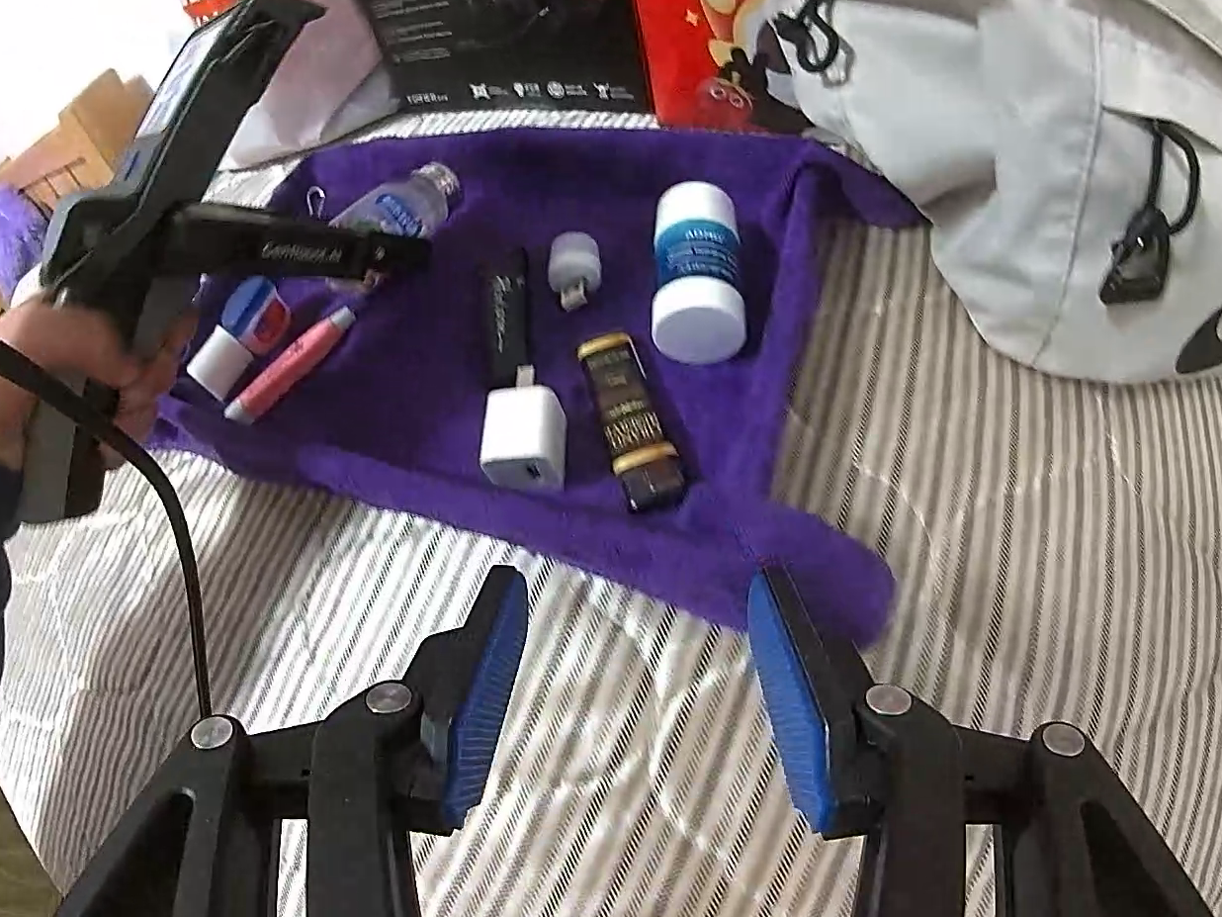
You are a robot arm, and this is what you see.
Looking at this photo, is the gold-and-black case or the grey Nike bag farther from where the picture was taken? The gold-and-black case is further away.
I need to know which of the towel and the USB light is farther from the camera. Looks like the USB light.
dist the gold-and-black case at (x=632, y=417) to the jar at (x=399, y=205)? About 16.1 centimeters.
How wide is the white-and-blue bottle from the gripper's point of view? 3.2 centimeters wide.
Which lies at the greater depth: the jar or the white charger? The more distant is the jar.
